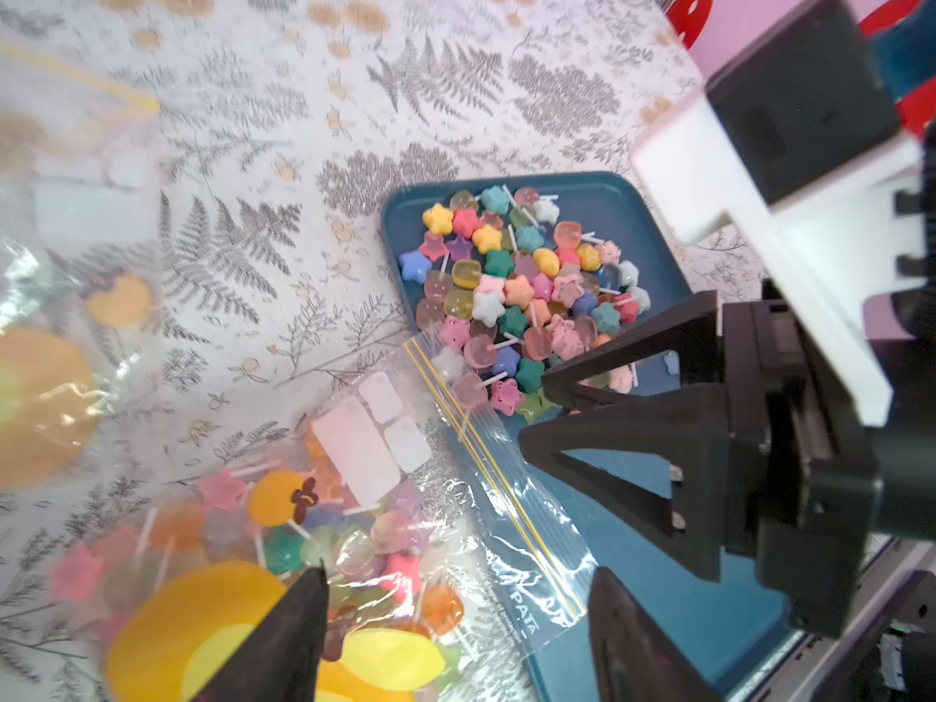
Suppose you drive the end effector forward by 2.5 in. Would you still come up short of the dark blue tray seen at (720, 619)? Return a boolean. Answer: true
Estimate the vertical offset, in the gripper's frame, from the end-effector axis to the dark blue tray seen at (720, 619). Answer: down by 19 cm
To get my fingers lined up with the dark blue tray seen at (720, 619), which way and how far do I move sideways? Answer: right by 18 cm
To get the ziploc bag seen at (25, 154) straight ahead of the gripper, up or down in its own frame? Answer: up
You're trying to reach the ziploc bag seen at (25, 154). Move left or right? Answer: left
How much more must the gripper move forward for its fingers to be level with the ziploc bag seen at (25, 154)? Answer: 20 cm
